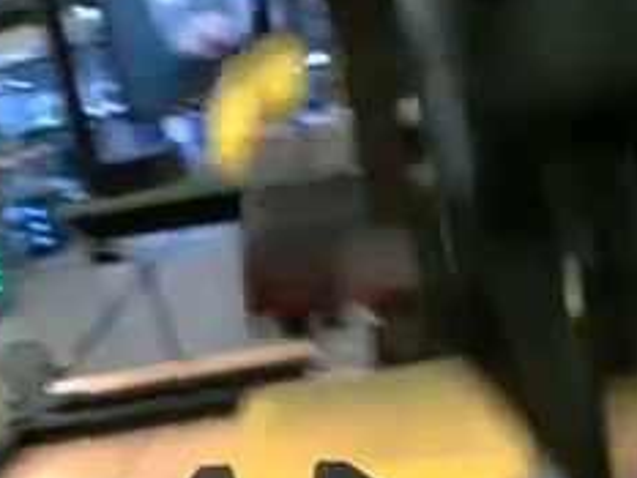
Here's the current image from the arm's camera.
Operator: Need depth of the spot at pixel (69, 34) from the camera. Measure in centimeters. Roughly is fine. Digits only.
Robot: 129
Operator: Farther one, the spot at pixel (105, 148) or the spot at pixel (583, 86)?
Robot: spot at pixel (105, 148)
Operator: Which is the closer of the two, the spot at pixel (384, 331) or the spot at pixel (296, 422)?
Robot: spot at pixel (296, 422)
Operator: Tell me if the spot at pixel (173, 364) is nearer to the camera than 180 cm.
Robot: Yes.
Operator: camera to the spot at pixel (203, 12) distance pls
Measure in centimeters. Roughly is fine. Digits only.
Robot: 138
